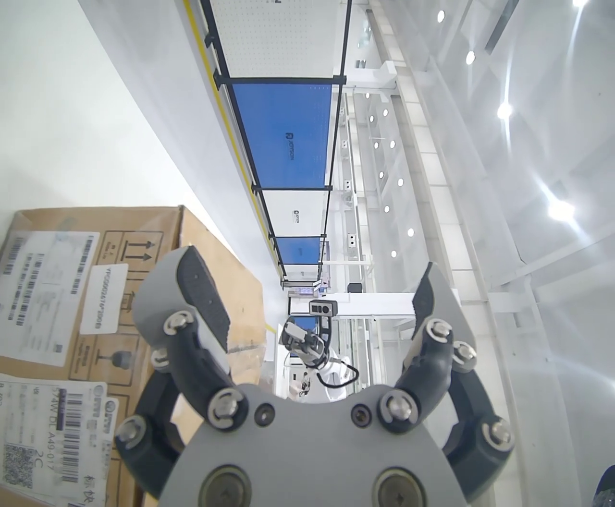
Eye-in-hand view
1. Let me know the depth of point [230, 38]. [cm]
172.7 cm from the camera.
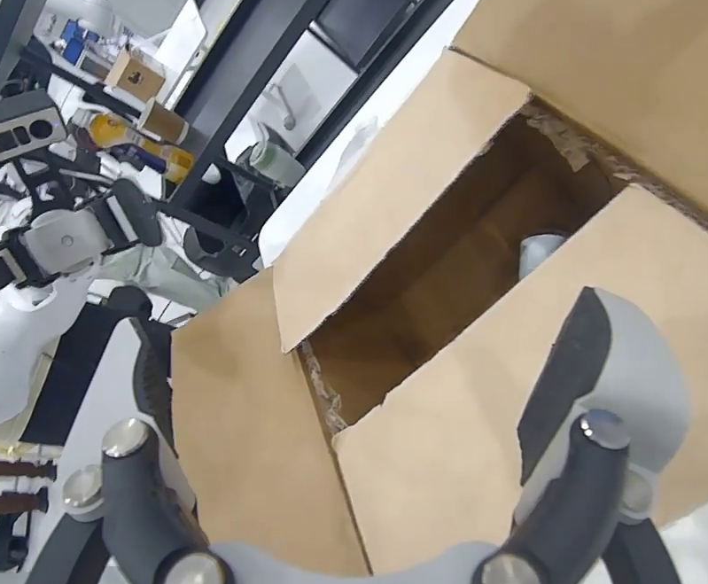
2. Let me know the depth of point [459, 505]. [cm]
21.0 cm from the camera.
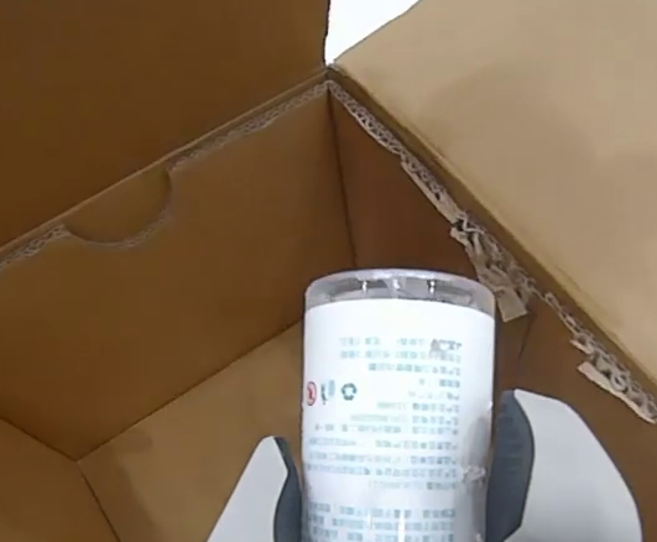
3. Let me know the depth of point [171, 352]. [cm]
36.3 cm from the camera.
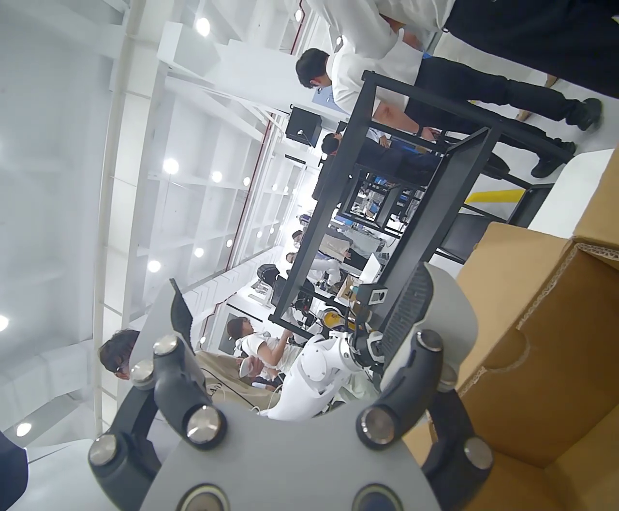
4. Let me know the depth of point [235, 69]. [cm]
309.0 cm from the camera.
